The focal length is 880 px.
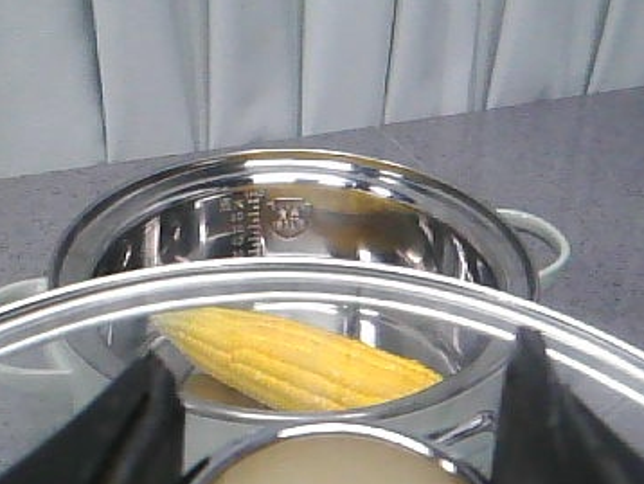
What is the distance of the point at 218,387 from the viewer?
0.40 metres

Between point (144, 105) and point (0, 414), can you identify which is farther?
point (144, 105)

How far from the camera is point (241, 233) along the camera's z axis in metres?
0.52

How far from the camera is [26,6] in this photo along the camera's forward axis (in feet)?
2.30

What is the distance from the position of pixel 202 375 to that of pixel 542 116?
0.64 meters

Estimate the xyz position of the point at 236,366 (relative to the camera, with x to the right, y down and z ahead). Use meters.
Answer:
(-0.039, 0.056, 0.403)

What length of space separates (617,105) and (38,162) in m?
0.61

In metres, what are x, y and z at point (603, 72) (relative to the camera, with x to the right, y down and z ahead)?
(0.321, -0.193, 0.995)

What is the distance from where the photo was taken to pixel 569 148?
872 mm

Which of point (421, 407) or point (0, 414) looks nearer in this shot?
point (421, 407)

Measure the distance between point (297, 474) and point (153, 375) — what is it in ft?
0.07

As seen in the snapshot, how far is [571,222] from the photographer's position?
0.75 metres

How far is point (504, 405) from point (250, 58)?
71.9 centimetres

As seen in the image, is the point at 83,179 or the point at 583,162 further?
the point at 583,162

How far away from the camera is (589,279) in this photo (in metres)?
0.67

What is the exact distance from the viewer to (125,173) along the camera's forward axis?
790 mm

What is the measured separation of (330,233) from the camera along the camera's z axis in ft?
1.73

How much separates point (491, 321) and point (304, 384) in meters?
0.19

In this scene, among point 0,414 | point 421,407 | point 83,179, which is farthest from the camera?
point 83,179

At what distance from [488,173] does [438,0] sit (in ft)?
0.59

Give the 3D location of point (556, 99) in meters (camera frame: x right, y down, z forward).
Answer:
(0.264, -0.160, 0.982)

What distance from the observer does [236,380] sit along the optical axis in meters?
0.40

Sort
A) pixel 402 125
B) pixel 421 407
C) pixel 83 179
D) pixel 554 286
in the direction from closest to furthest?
pixel 421 407 < pixel 554 286 < pixel 83 179 < pixel 402 125
